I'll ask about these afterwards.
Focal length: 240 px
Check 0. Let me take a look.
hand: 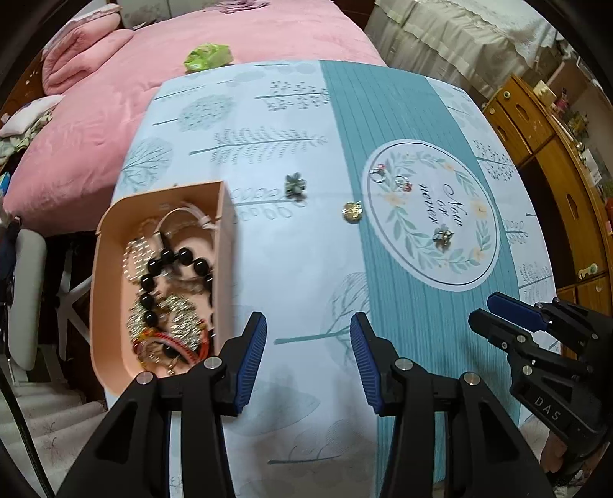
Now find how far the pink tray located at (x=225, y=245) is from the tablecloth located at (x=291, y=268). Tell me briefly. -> approx 6.1 cm
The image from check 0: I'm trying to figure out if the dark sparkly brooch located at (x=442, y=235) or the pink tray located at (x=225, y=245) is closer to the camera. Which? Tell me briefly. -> Going with the pink tray.
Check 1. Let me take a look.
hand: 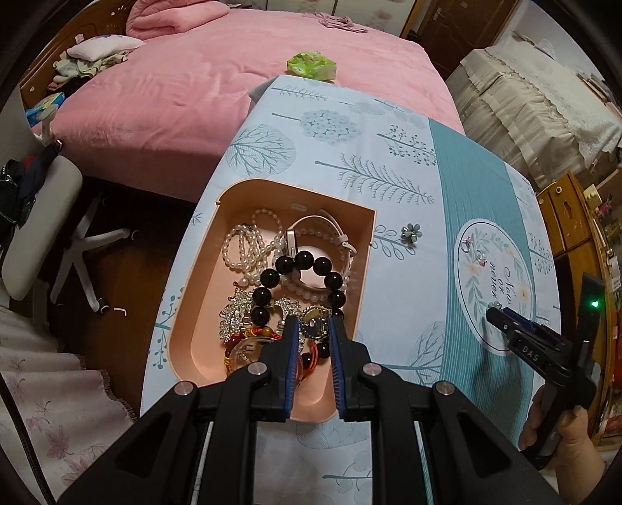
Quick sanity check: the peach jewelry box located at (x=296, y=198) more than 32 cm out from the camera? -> nope
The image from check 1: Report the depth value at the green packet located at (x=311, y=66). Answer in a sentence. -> It's roughly 51.3 cm from the lens.
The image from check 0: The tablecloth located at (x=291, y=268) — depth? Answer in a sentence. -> It's 20.8 cm away.
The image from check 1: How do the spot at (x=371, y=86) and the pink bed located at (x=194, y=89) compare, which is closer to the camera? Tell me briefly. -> Looks like the pink bed located at (x=194, y=89).
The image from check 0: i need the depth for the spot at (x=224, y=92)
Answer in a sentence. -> I'd estimate 27.8 cm.
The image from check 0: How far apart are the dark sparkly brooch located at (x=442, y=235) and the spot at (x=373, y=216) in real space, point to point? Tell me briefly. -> Somewhere around 7.8 cm.
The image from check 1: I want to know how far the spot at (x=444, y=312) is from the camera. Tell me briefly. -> Estimated at 23.1 cm.
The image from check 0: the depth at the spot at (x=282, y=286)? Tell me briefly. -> Looks like 20.2 cm.
